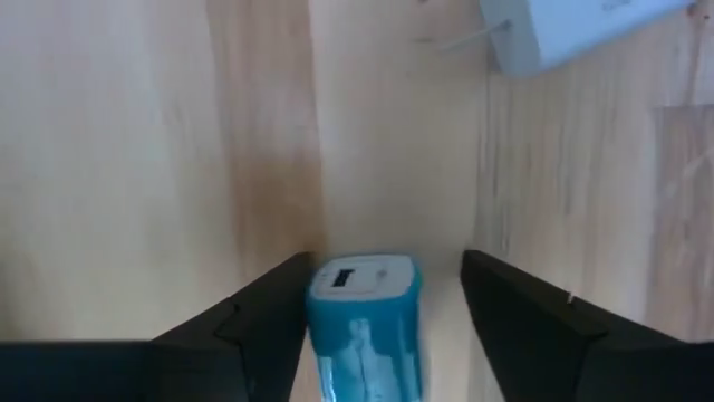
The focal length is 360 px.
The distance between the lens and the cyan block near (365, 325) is 8.0 centimetres.
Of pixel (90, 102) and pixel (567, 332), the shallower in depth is pixel (567, 332).
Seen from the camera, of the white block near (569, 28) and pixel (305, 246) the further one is pixel (305, 246).
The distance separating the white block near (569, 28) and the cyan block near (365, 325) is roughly 7.3 centimetres.
